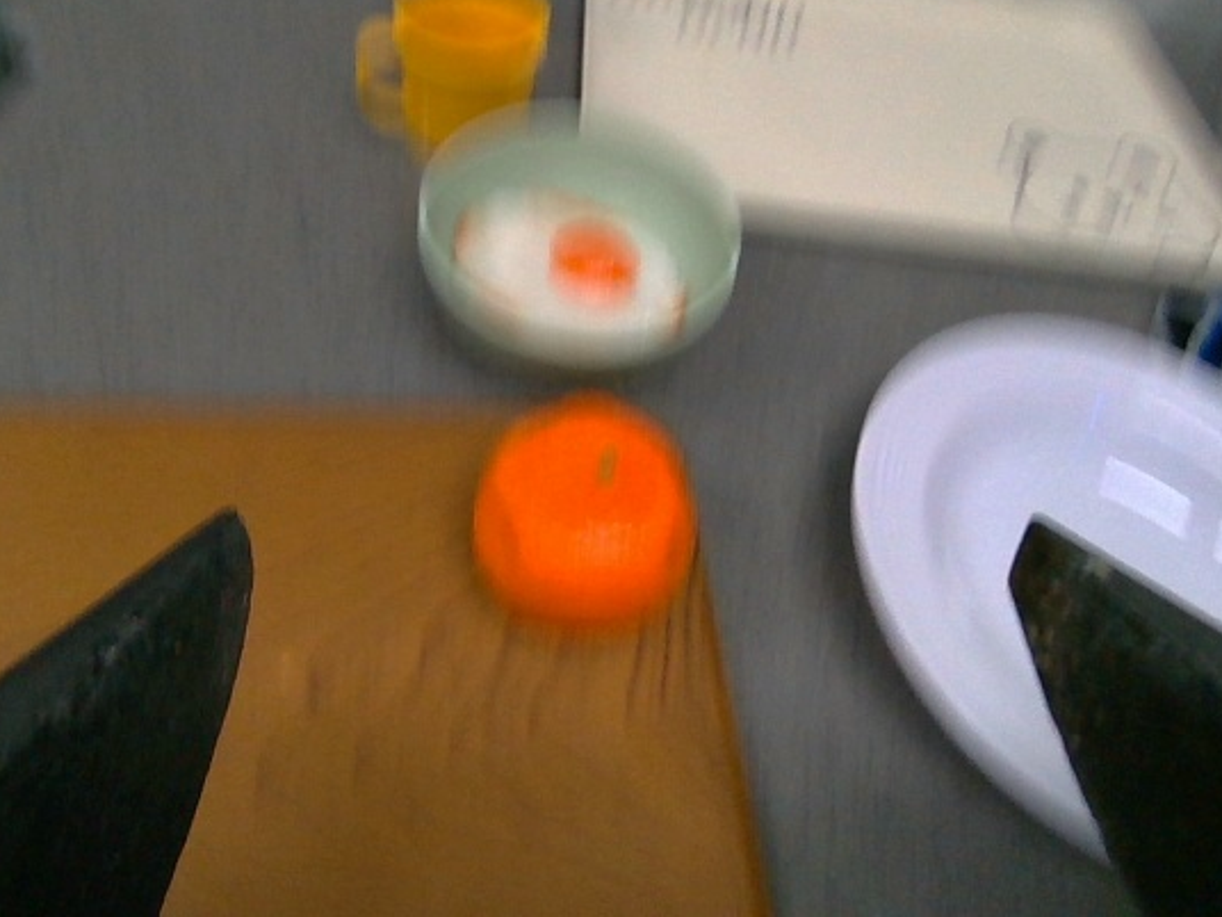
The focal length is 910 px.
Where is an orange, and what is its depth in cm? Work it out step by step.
Position in the image: (587, 514)
Endpoints: (583, 398), (583, 626)
Apparent size = 626 - 398 = 228 px
Actual size ≈ 7.7 cm
Depth = focal length × actual size / apparent size = 910 × 7.7 / 228 = 30.7 cm
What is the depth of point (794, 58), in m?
0.574
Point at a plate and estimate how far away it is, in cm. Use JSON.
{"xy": [995, 505], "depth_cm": 37.8}
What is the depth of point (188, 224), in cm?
43.3
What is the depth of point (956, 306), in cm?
46.0
